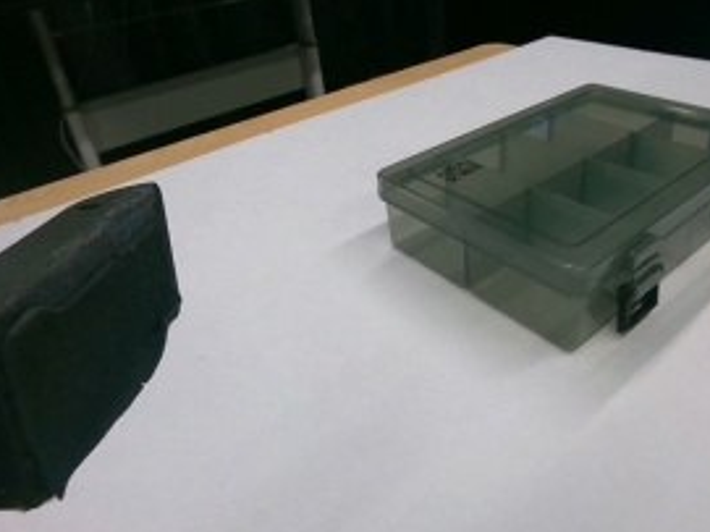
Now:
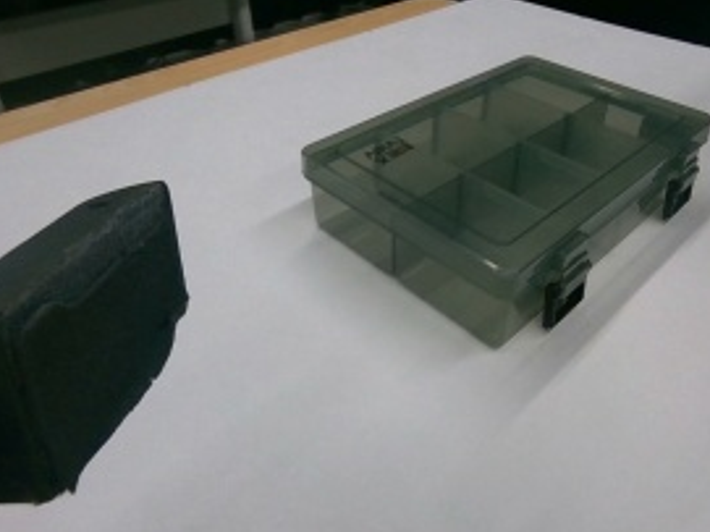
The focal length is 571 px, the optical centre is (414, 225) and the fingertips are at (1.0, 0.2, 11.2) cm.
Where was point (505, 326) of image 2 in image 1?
[580, 330]
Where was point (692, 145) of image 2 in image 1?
out of view
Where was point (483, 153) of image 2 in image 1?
[550, 169]
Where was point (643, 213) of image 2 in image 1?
out of view
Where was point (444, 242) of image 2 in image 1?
[515, 246]
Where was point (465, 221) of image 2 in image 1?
[535, 228]
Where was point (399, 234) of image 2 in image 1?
[472, 244]
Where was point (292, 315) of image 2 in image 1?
[370, 325]
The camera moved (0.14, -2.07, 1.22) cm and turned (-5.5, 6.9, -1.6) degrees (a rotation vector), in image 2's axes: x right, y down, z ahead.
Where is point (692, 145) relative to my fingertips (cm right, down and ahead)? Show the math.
Match in image 1: out of view, so can't triangulate
Estimated depth ≈ 31.0 cm
Right of the camera = (x − centre x) × depth / focal length = (692 − 414) × 31.0 / 571 = 15.1 cm
Down from the camera = (y − centre y) × depth / focal length = (145 − 225) × 31.0 / 571 = -4.3 cm
Offset = (right, down, depth) − fingertips = (15.1, -4.3, 31.0) − (1.0, 0.2, 11.2) = (14.1, -4.5, 19.8) cm
Between the fingers? no
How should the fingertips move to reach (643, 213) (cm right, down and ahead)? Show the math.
Match in image 1: out of view, so can't triangulate
Estimated depth ≈ 30.7 cm
Right of the camera = (x − centre x) × depth / focal length = (643 − 414) × 30.7 / 571 = 12.3 cm
Down from the camera = (y − centre y) × depth / focal length = (213 − 225) × 30.7 / 571 = -0.6 cm
Offset = (right, down, depth) − fingertips = (12.3, -0.6, 30.7) − (1.0, 0.2, 11.2) = (11.3, -0.8, 19.5) cm
Between the fingers? no
